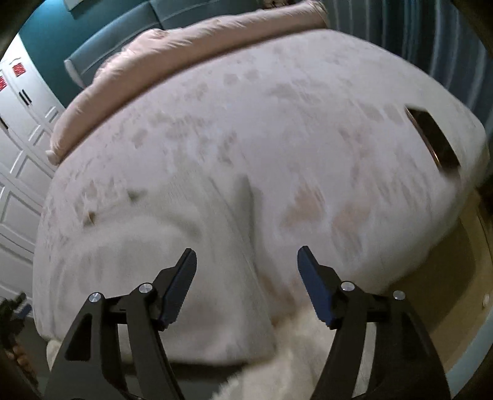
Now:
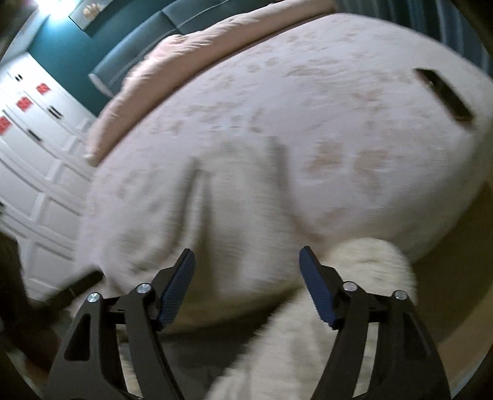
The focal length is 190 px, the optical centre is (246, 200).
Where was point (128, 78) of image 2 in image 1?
[102, 69]
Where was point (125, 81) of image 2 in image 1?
[99, 72]
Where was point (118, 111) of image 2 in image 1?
[84, 107]
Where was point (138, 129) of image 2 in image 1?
[101, 129]
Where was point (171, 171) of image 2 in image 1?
[130, 193]
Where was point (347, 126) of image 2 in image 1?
[329, 171]
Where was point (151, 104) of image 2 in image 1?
[118, 103]
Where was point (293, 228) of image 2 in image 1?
[263, 286]
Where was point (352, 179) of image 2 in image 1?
[330, 236]
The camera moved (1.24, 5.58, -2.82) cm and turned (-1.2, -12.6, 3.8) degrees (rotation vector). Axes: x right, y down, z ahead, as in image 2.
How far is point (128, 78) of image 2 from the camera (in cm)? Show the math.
In image 1: (102, 69)
Lens distortion: too large to triangulate
Depth ≈ 125.0 cm
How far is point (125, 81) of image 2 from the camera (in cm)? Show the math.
In image 1: (99, 72)
Lens distortion: too large to triangulate
Depth ≈ 128.8 cm
